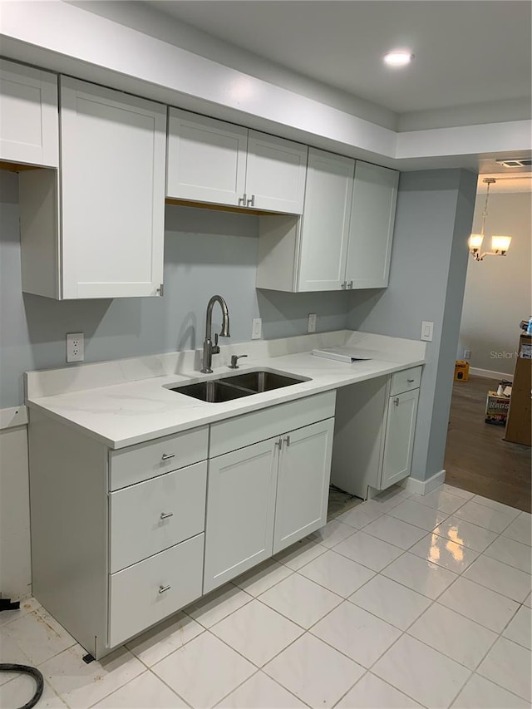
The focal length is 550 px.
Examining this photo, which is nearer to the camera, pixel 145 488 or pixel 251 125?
pixel 145 488

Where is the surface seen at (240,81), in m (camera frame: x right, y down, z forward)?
(-0.10, -1.09, 2.20)

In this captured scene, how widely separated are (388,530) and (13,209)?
250 centimetres

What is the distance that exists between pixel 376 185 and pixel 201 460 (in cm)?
207

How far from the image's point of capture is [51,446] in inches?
83.9

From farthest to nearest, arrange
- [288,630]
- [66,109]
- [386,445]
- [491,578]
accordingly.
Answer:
[386,445]
[491,578]
[288,630]
[66,109]

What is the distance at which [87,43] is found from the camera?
1.73m

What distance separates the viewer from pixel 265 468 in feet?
8.14

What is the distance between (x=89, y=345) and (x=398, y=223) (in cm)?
217

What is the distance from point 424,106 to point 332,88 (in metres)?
0.57

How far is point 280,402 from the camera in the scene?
246 centimetres

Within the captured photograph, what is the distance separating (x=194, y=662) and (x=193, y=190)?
1862 mm

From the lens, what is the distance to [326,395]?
9.05 ft

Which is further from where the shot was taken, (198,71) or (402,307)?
(402,307)

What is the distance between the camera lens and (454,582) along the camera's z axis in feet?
8.86

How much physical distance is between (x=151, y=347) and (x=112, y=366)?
9.2 inches

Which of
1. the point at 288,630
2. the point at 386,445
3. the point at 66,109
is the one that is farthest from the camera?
the point at 386,445

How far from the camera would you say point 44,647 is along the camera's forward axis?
2.11 meters

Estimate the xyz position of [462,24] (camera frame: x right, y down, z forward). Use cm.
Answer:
(66, -111, 186)

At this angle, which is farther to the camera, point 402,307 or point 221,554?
point 402,307

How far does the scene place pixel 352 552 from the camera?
9.48 ft

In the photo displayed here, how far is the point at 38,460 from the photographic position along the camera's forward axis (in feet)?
7.29

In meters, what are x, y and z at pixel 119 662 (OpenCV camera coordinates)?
(-0.55, 1.15, 2.06)
